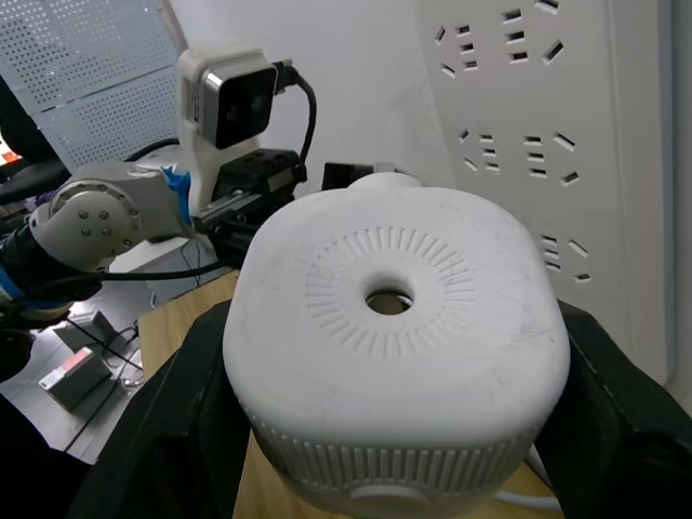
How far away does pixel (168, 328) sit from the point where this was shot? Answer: 591 millimeters
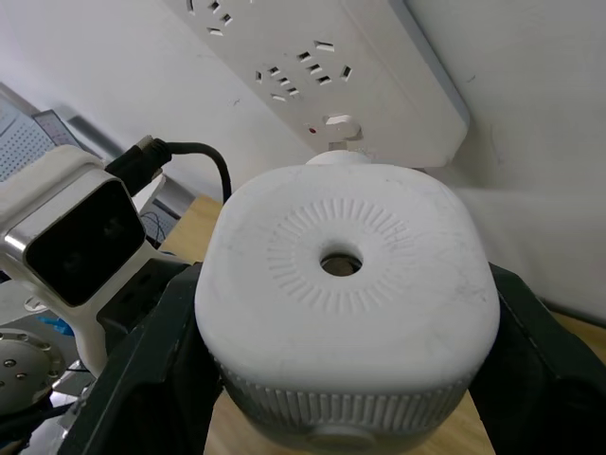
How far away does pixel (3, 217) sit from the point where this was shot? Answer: 114 millimeters
